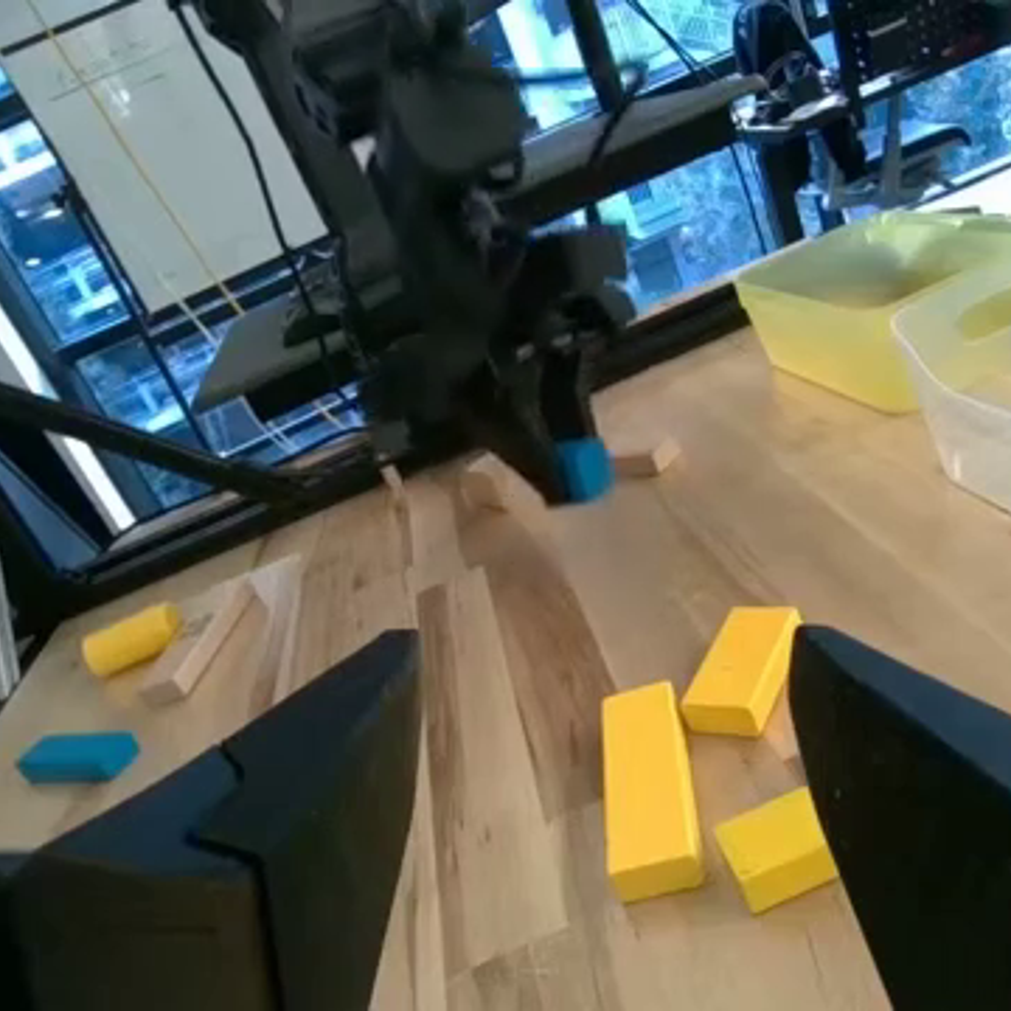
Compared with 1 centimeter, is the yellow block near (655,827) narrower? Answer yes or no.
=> No.
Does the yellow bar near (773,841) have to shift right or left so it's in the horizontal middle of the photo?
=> left
